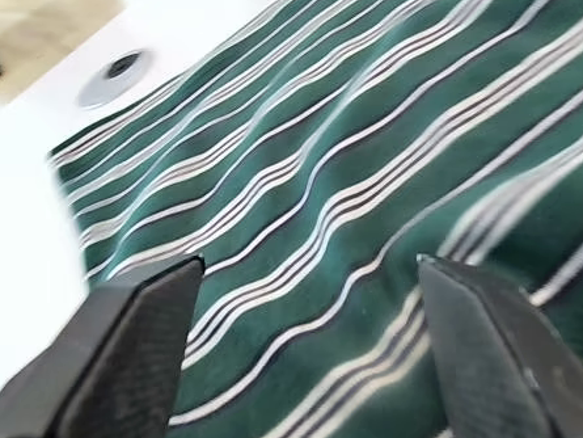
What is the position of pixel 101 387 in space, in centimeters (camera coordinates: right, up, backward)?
(-2.8, -2.4, -5.8)

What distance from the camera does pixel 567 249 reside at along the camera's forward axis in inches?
3.34

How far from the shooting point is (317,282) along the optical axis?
11.3cm

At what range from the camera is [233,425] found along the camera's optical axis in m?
0.101

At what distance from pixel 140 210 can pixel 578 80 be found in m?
0.162

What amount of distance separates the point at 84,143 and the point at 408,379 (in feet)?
0.744

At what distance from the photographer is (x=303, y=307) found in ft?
0.365

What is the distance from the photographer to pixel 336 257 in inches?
4.49

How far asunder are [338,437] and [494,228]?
0.060 metres

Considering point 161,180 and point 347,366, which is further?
point 161,180

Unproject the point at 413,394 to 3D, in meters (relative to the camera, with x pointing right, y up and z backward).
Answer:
(0.027, -0.039, -0.088)

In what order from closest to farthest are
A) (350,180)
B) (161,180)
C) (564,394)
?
(564,394) → (350,180) → (161,180)

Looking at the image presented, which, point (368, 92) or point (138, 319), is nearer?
point (138, 319)

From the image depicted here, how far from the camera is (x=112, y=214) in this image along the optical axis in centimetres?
18.7

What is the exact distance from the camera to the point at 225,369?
0.111m

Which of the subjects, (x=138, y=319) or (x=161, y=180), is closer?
(x=138, y=319)

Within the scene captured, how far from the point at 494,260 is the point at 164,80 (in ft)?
0.724

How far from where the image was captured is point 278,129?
0.162 m

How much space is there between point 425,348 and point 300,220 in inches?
2.18

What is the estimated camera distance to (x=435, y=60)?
13.8cm

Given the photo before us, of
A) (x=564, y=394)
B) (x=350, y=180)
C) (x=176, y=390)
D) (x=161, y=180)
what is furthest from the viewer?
(x=161, y=180)

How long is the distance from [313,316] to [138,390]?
0.173 ft

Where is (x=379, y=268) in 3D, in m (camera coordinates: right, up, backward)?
(0.024, -0.013, -0.107)
